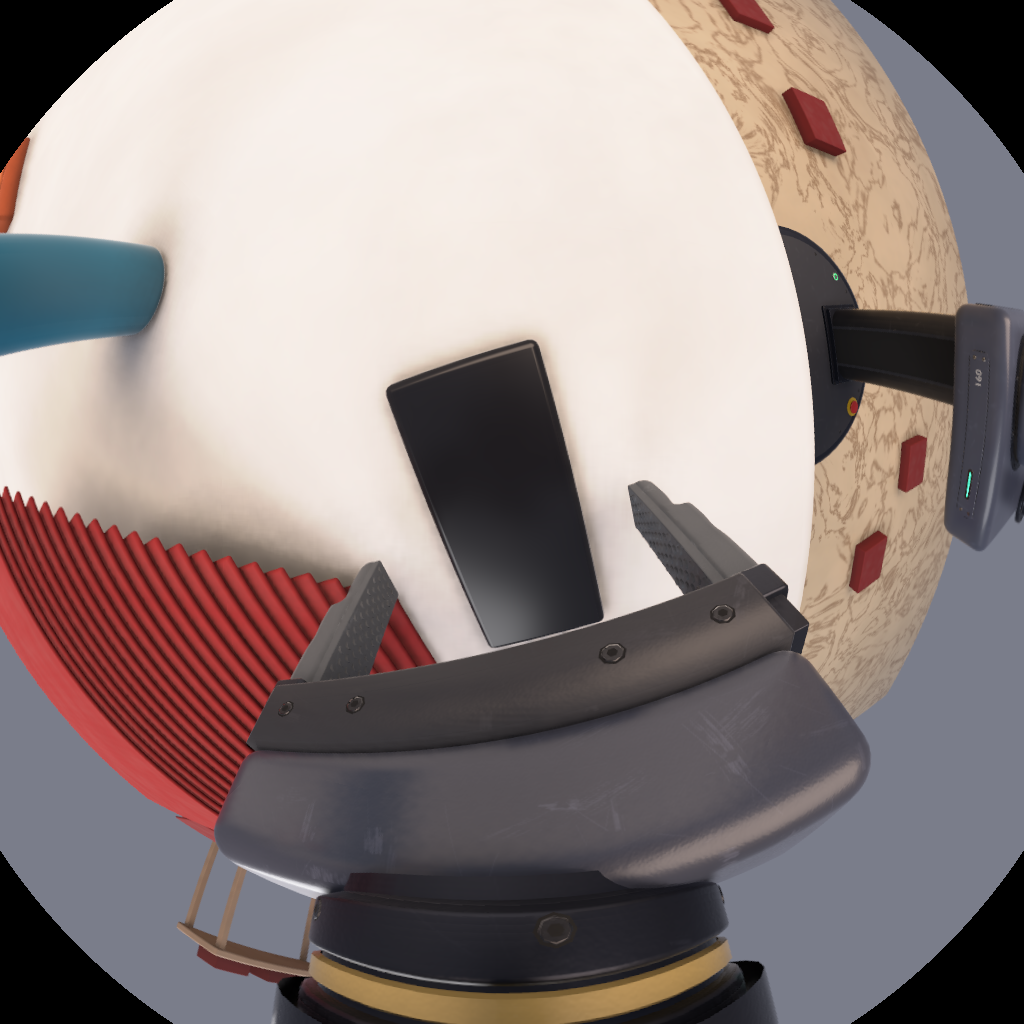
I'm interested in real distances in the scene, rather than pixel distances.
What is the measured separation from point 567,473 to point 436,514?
62mm

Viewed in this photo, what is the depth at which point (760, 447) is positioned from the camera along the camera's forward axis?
6.49 inches

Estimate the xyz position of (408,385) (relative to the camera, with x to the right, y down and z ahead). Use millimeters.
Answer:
(-43, -52, 143)

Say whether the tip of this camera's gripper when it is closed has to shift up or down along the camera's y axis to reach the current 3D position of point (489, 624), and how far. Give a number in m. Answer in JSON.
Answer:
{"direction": "down", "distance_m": 0.047}

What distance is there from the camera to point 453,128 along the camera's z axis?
10.0 cm

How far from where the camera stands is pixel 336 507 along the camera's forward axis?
17.1 cm

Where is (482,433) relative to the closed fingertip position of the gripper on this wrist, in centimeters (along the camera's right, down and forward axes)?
(-1.0, -4.6, -0.4)

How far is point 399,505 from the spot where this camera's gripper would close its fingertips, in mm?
56

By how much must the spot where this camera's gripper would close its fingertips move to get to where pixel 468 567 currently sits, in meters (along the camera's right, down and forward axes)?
(-0.018, 0.013, 0.022)

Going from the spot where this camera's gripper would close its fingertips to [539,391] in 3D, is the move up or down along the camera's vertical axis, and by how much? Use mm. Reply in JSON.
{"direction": "up", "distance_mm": 63}

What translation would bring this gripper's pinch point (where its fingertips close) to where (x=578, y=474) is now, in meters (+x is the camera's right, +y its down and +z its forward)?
(0.034, -0.031, 0.013)

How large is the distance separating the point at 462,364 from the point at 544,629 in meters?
0.140

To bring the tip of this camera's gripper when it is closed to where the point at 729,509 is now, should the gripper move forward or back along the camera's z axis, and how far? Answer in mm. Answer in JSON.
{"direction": "forward", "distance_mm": 23}

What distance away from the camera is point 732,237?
0.122 metres

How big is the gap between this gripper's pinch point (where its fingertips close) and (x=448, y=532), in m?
0.030

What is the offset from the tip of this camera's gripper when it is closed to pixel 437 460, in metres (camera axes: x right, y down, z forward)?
(-0.029, -0.036, 0.000)

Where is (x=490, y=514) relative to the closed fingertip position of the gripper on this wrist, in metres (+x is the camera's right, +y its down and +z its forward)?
(-0.007, -0.012, 0.011)

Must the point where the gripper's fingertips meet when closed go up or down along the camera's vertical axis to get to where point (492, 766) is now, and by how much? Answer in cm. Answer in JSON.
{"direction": "down", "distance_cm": 2.2}

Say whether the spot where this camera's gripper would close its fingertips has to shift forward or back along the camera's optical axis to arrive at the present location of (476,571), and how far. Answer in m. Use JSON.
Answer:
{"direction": "forward", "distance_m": 0.023}

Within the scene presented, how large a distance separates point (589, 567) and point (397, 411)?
0.116m
